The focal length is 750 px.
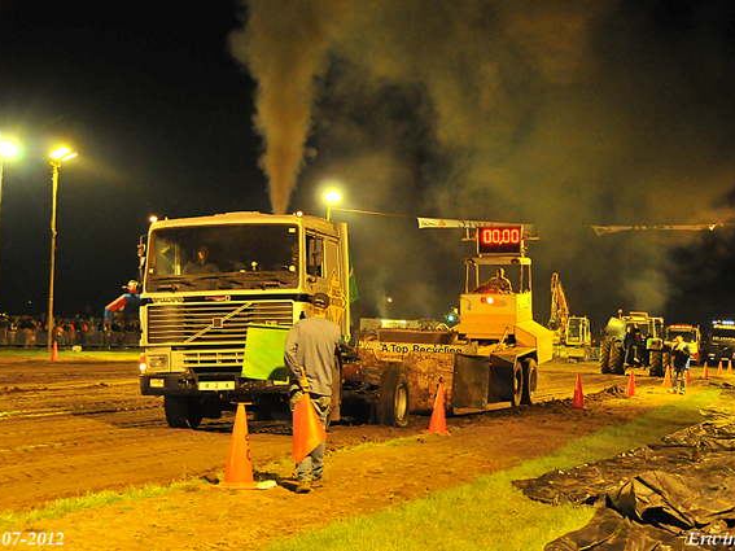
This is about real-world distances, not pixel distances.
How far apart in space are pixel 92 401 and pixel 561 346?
105 ft

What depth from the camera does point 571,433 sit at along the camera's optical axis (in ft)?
42.2

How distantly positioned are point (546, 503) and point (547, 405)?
430 inches

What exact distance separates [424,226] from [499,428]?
23515 millimetres

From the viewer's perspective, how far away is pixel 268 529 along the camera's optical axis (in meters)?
6.28

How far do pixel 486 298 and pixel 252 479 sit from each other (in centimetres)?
1208

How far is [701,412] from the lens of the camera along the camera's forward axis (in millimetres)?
16670

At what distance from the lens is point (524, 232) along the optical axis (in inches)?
812

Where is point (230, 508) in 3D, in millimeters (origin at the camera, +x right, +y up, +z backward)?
(-1268, -2156, -6922)

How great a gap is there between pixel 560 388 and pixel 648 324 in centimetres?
1465

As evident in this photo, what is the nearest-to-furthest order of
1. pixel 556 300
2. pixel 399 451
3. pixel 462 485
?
pixel 462 485
pixel 399 451
pixel 556 300

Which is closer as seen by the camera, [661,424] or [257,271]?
[257,271]

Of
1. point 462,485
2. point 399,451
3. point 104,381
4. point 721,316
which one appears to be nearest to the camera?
point 462,485

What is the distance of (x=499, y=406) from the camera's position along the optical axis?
18.9m

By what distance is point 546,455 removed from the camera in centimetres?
1029

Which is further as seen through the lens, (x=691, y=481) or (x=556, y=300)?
(x=556, y=300)

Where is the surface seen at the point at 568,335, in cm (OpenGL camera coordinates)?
(1186, -352, -4376)

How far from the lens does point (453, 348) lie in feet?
48.9

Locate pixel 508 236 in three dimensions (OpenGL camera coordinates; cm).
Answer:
(392, 108, -2060)

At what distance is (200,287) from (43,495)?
472 cm

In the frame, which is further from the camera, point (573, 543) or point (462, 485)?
point (462, 485)

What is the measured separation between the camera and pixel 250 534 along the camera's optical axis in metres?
6.11

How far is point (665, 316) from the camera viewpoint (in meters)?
76.7
